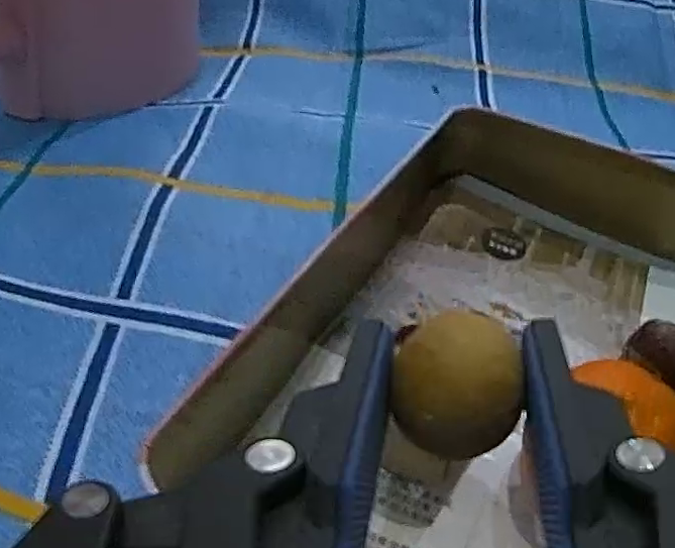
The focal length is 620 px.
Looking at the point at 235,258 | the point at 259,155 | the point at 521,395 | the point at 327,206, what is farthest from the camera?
the point at 259,155

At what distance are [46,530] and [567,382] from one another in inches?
3.22

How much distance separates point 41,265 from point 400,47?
262 millimetres

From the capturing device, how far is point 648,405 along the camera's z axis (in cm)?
14.1

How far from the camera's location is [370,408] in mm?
98

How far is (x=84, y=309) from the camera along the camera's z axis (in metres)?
0.20

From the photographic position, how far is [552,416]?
88 millimetres

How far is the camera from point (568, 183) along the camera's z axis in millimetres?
241

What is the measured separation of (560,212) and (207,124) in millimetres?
180

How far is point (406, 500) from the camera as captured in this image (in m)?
0.16

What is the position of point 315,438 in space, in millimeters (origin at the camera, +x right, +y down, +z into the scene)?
(-4, 25, 91)

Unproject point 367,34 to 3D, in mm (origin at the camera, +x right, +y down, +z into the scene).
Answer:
(17, -154, 379)

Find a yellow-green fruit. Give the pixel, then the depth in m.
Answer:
(459, 382), 0.106 m

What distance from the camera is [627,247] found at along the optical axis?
0.24 meters

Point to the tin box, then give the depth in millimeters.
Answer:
[614, 173], 226 millimeters

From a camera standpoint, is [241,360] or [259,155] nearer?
[241,360]

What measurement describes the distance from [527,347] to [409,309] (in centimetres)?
10.9

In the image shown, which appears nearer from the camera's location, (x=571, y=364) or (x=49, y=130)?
(x=571, y=364)

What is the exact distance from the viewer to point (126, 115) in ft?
1.04
